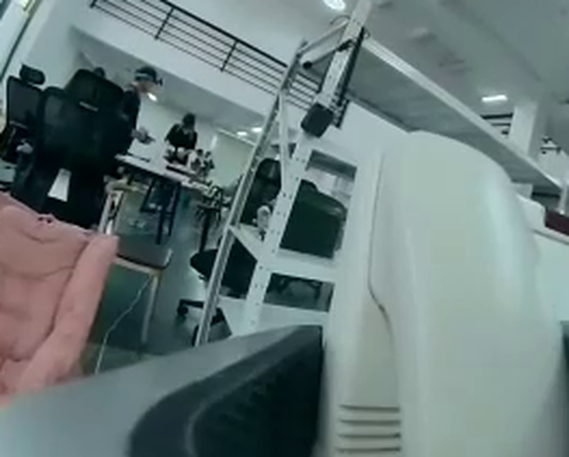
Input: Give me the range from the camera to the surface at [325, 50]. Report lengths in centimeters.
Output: roughly 130.0 cm
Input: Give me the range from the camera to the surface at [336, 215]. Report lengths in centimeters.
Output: roughly 136.3 cm
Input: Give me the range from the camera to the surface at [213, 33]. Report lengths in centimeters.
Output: roughly 635.3 cm
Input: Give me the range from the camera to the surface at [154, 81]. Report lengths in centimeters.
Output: roughly 337.9 cm
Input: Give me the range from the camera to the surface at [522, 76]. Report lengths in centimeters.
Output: roughly 196.4 cm
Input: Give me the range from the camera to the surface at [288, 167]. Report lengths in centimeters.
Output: roughly 108.3 cm
